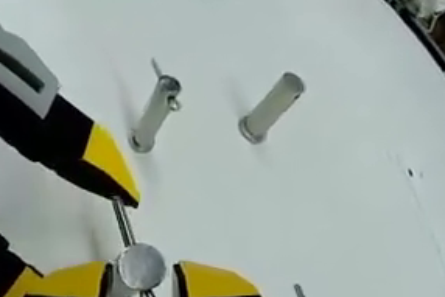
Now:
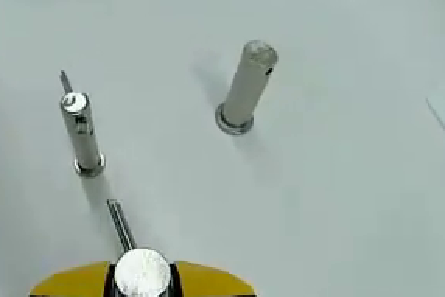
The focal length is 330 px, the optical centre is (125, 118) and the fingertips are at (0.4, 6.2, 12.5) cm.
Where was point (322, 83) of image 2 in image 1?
[317, 120]
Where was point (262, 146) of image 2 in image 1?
[270, 157]
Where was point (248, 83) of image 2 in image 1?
[275, 103]
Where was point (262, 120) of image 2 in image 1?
[273, 137]
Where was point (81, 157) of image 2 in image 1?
[141, 132]
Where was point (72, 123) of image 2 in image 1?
[161, 99]
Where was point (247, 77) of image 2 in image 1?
[278, 99]
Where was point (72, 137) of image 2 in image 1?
[150, 112]
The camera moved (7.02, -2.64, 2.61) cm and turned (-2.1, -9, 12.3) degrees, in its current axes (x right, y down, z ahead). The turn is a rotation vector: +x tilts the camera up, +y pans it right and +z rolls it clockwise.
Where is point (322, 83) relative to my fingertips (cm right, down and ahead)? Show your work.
In image 1: (317, 120)
Lens distortion: too large to triangulate
Depth: about 23.6 cm
Right of the camera: about 16.3 cm
Down from the camera: about -2.9 cm
Offset = (right, down, depth) - fingertips = (16.3, -2.9, 23.6) - (0.4, 6.2, 12.5) = (15.9, -9.1, 11.1) cm
Between the fingers? no
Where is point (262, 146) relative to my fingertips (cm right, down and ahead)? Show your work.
In image 1: (270, 157)
Lens distortion: too large to triangulate
Depth: about 20.5 cm
Right of the camera: about 9.1 cm
Down from the camera: about 1.9 cm
Offset = (right, down, depth) - fingertips = (9.1, 1.9, 20.5) - (0.4, 6.2, 12.5) = (8.7, -4.3, 8.0) cm
Between the fingers? no
